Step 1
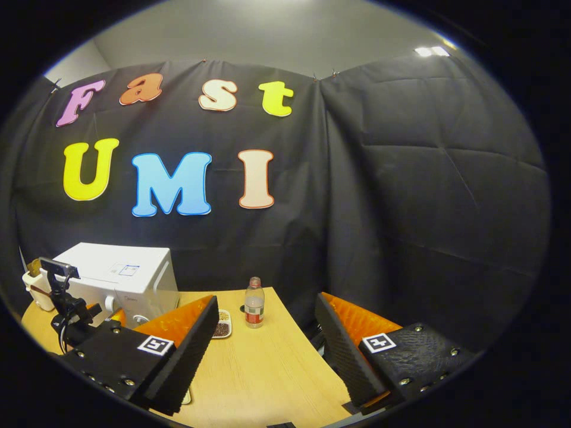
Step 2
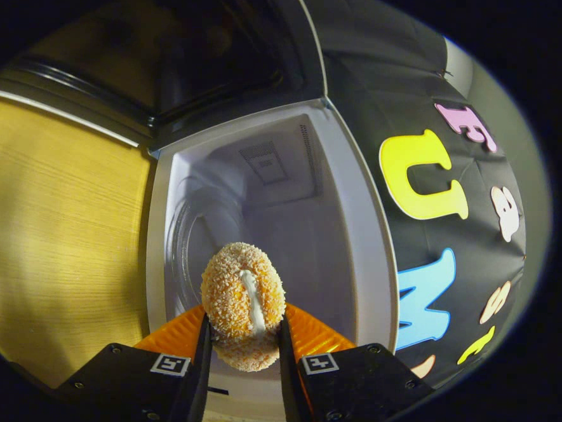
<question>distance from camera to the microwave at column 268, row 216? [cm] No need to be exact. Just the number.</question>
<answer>42</answer>
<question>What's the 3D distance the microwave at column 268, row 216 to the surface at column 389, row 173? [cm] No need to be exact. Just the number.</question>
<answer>40</answer>
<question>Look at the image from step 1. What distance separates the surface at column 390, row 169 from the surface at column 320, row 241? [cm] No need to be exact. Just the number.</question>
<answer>48</answer>
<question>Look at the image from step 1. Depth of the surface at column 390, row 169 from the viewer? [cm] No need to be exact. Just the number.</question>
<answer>60</answer>
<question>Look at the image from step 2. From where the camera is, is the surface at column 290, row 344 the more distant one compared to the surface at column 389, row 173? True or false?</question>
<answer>False</answer>
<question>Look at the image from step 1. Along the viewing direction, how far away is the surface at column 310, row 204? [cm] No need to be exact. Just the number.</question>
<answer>86</answer>
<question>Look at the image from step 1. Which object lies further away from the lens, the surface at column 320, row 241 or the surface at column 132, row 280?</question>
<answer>surface at column 320, row 241</answer>
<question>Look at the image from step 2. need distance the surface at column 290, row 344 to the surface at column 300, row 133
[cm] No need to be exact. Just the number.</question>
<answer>23</answer>
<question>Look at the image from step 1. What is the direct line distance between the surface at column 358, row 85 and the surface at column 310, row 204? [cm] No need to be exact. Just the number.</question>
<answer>72</answer>
